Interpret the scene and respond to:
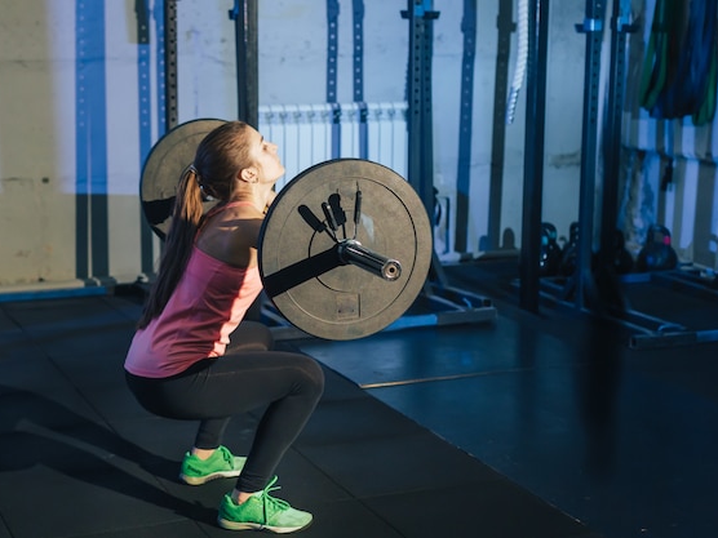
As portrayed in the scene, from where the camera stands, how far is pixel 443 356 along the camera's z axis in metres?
4.54

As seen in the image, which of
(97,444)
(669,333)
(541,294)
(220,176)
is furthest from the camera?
(541,294)

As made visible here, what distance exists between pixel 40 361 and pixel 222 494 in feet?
4.92

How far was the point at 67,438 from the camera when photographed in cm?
355

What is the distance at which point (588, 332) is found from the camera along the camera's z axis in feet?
16.2

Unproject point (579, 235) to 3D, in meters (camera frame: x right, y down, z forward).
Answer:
(0.96, -0.15, 5.23)

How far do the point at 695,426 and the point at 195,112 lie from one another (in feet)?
9.22

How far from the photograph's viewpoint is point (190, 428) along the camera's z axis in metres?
3.64

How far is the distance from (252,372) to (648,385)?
1924mm

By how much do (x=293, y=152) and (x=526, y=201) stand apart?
1.14 m

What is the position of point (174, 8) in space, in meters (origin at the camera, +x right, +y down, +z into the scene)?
(-0.76, -1.07, 4.94)

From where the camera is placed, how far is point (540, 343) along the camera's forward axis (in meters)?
4.77

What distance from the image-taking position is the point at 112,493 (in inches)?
123

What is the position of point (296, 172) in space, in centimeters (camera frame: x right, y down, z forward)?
(-30, -46, 567)

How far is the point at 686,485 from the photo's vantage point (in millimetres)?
3258

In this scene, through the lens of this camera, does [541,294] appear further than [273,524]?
Yes

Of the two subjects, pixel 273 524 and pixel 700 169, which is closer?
pixel 273 524

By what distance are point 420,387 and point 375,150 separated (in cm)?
199

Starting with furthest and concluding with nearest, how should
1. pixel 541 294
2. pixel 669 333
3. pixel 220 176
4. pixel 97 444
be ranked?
pixel 541 294 → pixel 669 333 → pixel 97 444 → pixel 220 176

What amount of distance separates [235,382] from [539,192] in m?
2.73

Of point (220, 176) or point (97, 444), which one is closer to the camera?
point (220, 176)

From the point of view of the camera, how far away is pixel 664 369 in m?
4.42

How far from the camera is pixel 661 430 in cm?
373
